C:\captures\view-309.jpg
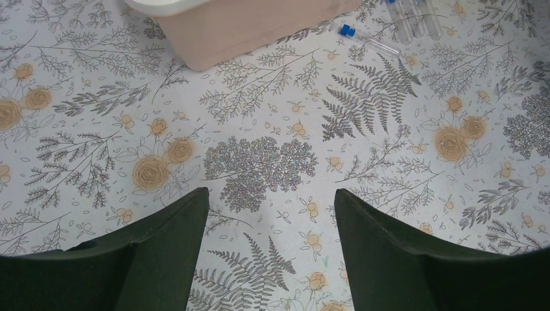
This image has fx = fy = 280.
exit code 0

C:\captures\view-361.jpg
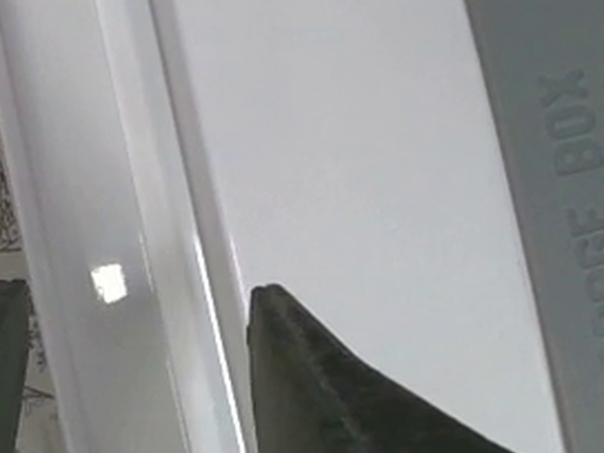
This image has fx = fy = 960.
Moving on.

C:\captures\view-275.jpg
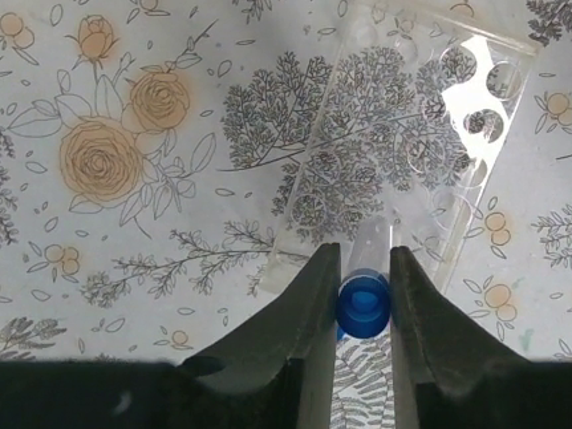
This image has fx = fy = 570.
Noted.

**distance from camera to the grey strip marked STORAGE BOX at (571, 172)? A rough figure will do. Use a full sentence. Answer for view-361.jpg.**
The estimated depth of the grey strip marked STORAGE BOX at (571, 172) from the camera is 19 centimetres.

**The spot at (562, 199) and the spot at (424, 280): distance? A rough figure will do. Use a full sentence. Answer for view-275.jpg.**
The spot at (562, 199) and the spot at (424, 280) are 17 centimetres apart.

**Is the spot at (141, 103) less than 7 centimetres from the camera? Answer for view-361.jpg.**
nope

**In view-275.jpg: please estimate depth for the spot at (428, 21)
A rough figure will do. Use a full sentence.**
The distance between the lens and the spot at (428, 21) is 24 centimetres.

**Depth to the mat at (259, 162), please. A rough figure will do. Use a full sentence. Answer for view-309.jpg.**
The z-distance from the camera to the mat at (259, 162) is 33 centimetres.

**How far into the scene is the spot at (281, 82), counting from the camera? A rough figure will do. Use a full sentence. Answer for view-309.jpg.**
From the look of it, the spot at (281, 82) is 35 centimetres from the camera.

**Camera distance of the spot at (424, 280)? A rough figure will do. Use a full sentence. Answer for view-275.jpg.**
The estimated depth of the spot at (424, 280) from the camera is 11 centimetres.

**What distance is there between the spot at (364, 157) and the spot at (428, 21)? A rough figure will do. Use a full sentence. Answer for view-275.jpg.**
The spot at (364, 157) and the spot at (428, 21) sit about 7 centimetres from each other.

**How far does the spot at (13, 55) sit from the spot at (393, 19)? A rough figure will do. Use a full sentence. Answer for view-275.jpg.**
The distance separating the spot at (393, 19) and the spot at (13, 55) is roughly 17 centimetres.

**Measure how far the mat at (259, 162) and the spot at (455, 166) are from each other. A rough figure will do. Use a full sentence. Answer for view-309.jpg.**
A straight line from the mat at (259, 162) to the spot at (455, 166) would be 24 centimetres long.

